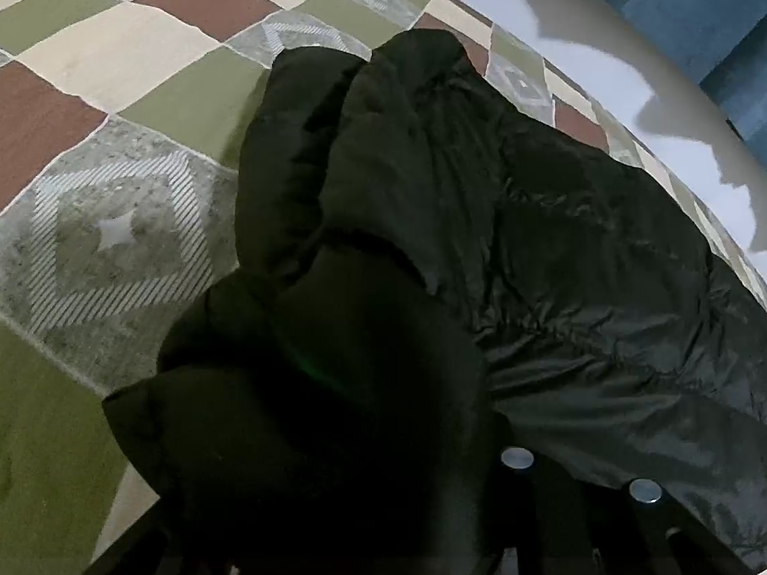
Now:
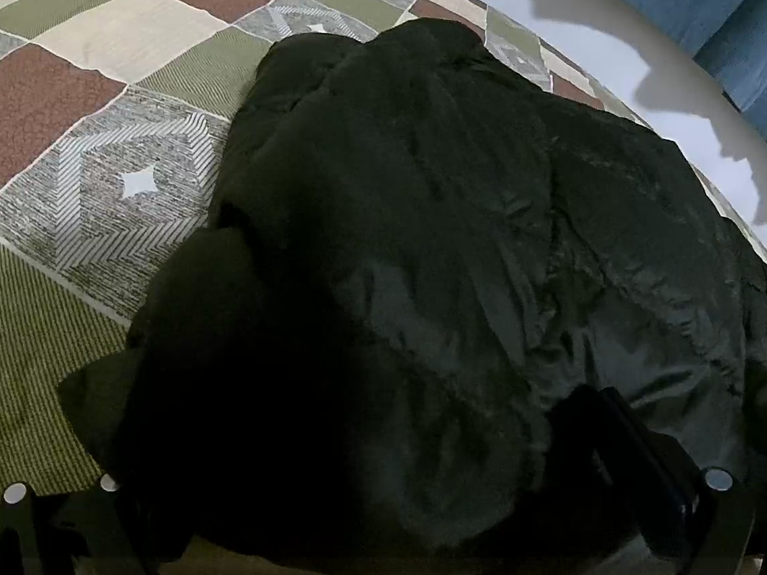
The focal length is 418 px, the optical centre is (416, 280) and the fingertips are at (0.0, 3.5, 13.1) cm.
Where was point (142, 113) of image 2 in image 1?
[122, 149]
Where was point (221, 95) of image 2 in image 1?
[207, 127]
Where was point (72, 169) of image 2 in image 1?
[48, 214]
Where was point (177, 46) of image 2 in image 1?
[163, 69]
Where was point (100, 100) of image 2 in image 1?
[80, 132]
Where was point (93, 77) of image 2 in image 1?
[74, 104]
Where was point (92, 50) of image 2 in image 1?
[76, 71]
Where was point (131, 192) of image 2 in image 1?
[107, 242]
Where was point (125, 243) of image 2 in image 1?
[101, 304]
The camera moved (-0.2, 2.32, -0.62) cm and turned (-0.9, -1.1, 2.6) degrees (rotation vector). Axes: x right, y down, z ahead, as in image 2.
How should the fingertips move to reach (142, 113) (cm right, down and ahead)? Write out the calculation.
Same point in image 1: (122, 149)
Lens distortion: too large to triangulate
Depth ≈ 14.8 cm
Right of the camera ≈ -12.4 cm
Down from the camera ≈ -7.5 cm
From the fingertips = (right, down, depth) - fingertips = (-12.4, -7.5, 14.8) - (0.0, 3.5, 13.1) = (-12.4, -11.0, 1.7) cm
Would the fingertips close on that exact spot? no
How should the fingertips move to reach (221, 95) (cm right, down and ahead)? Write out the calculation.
Same point in image 1: (207, 127)
Lens distortion: too large to triangulate
Depth ≈ 17.9 cm
Right of the camera ≈ -9.9 cm
Down from the camera ≈ -9.3 cm
From the fingertips = (right, down, depth) - fingertips = (-9.9, -9.3, 17.9) - (0.0, 3.5, 13.1) = (-9.9, -12.8, 4.8) cm
Would the fingertips close on that exact spot? no
